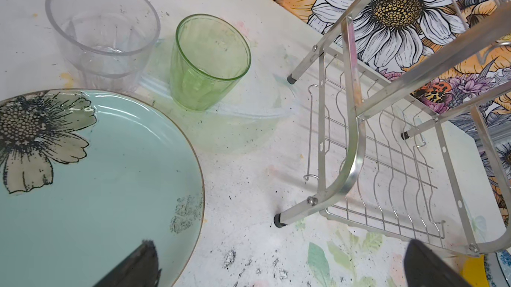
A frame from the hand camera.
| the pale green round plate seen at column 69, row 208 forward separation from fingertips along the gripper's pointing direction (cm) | 10.1 |
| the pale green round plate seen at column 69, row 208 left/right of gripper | left |
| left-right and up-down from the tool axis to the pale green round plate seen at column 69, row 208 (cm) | 18.2 left / 7.8 down |
